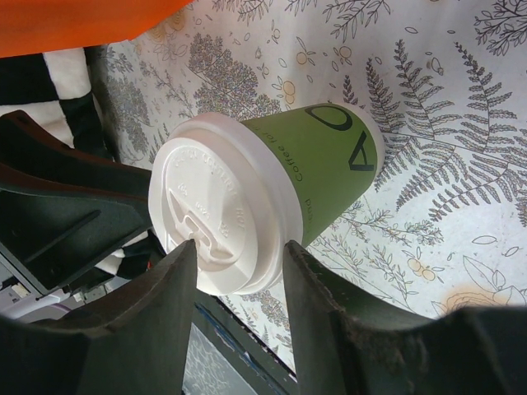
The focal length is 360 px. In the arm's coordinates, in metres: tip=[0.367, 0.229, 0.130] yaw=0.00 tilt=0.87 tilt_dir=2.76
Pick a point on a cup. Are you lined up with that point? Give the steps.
Cup: pixel (258, 178)
Where the gripper would land, going straight down: (322, 195)
Gap right in the picture ≈ -0.002 m
Gap up in the picture ≈ 0.026 m
Picture right, in the arm's axes = (cos(yaw), sin(yaw)) = (cos(0.00), sin(0.00)) = (1.000, 0.000)
Picture up, in the arm's axes = (-sin(yaw), cos(yaw)) = (0.000, 1.000)
Move = gap right · picture right + gap up · picture up = -0.002 · (1.000, 0.000) + 0.026 · (0.000, 1.000) = (-0.002, 0.026) m
Target = tip + move = (0.367, 0.229) + (-0.002, 0.026) = (0.365, 0.255) m
Length of the move = √((-0.002)² + 0.026²) = 0.026 m
Lined up (within 0.02 m)? 0.026 ≥ 0.02, so no
